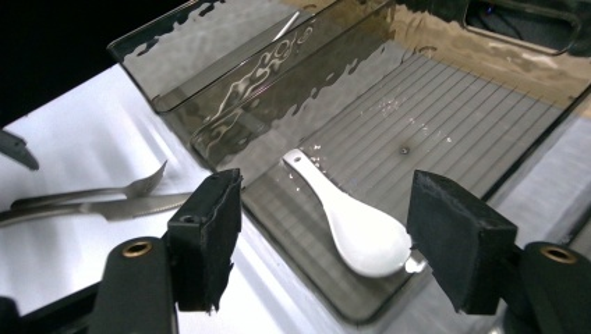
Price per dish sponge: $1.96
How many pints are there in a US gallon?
There are 8 pints in a US gallon.
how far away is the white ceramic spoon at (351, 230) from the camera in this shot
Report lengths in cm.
20.1
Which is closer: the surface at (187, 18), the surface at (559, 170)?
surface at (559, 170)
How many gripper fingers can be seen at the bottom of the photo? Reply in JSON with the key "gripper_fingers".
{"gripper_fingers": 2}
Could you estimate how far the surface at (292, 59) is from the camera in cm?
26.4
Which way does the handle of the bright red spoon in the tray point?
The spoon in the tray is white, not red, and its handle points toward the upper left.
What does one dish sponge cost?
One dish sponge costs $1.96.
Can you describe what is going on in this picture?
A black two-fingered gripper is reaching toward a white spoon lying in a translucent grey tray with a ribbed base. The tray stands on a white surface, and some metal cutlery lies beside it on the left. A few drops of water seem to be scattered in the tray.
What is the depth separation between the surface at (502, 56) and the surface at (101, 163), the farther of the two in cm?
6.1
